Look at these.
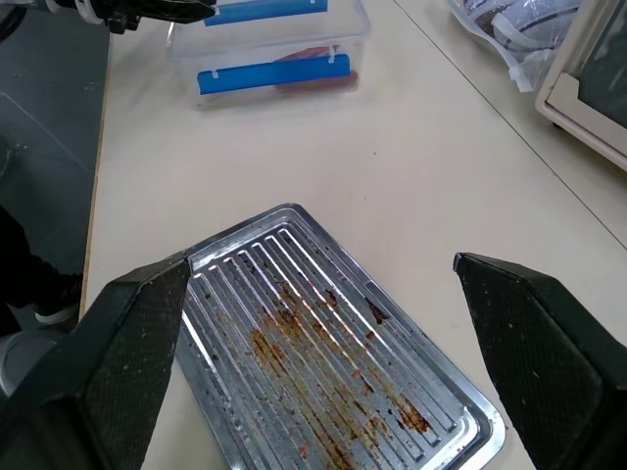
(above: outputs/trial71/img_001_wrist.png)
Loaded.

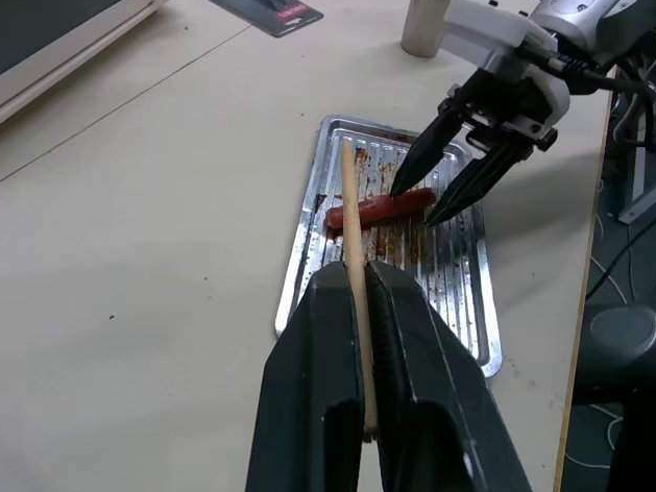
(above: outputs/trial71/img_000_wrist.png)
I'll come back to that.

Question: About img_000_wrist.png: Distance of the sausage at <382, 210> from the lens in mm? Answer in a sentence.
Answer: The camera sees the sausage at <382, 210> at a depth of 306 millimeters.

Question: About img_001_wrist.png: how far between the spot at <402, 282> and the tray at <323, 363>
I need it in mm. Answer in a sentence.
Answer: The real-world distance between the spot at <402, 282> and the tray at <323, 363> is approximately 84 millimeters.

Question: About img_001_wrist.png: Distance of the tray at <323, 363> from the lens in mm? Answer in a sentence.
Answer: The camera is separated from the tray at <323, 363> by 246 millimeters.

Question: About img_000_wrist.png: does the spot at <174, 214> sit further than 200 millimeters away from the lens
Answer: yes

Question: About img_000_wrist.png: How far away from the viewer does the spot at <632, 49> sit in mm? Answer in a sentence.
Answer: The estimated depth of the spot at <632, 49> from the camera is 273 millimeters.

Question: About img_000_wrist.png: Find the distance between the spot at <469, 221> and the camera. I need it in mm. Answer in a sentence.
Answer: In camera coordinates, the spot at <469, 221> has a depth of 323 millimeters.

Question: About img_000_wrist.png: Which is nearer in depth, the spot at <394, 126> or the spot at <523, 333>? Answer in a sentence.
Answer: Comparing the spot at <394, 126> with the spot at <523, 333>, the nearer to the camera is the spot at <523, 333>.

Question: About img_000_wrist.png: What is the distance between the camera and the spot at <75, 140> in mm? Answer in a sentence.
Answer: The camera sees the spot at <75, 140> at a depth of 313 millimeters.

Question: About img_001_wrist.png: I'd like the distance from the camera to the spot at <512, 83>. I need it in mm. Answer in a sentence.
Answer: Seen from the camera, the spot at <512, 83> lies at a depth of 405 millimeters.

